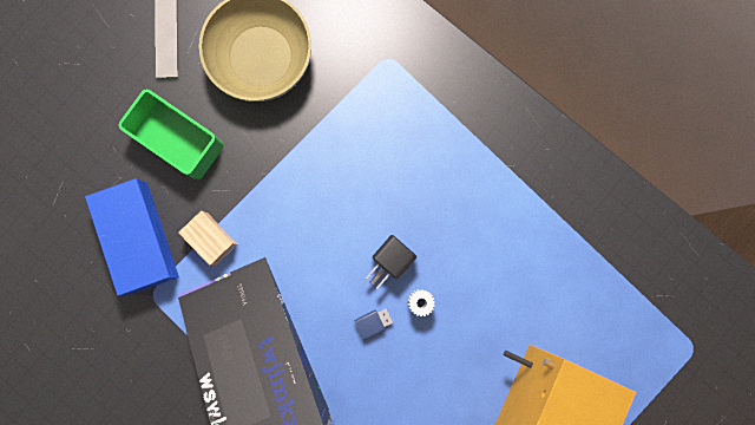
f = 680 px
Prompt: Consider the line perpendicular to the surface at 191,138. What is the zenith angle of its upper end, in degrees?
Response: 0 degrees.

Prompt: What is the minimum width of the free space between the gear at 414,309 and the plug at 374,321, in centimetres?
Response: 1.8 cm.

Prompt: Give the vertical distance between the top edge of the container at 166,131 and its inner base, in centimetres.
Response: 3.3 cm.

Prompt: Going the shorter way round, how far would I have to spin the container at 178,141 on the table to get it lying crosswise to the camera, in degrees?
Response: 34 degrees.

